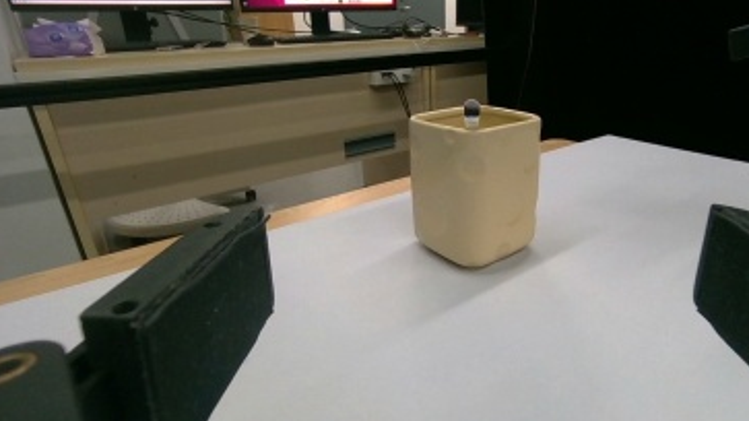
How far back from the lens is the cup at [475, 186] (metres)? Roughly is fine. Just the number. 0.31
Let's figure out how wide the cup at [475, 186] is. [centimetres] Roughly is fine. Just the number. 10
